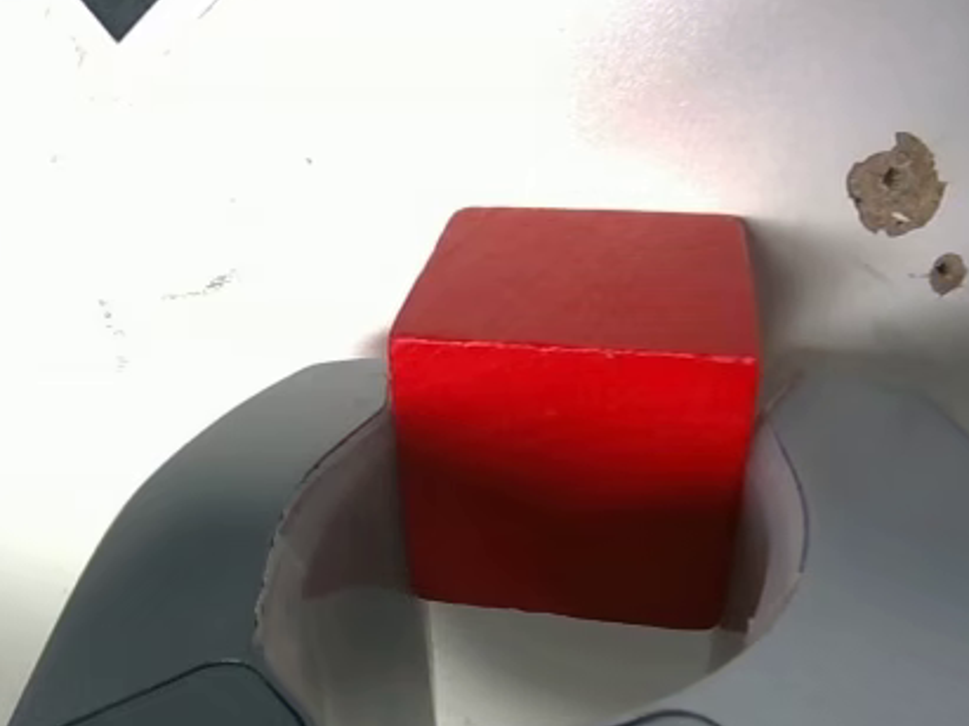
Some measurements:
Let's figure out how wide the red cube located at [574, 359] is. (in centimetres) Tell me briefly. Answer: Somewhere near 3.9cm.
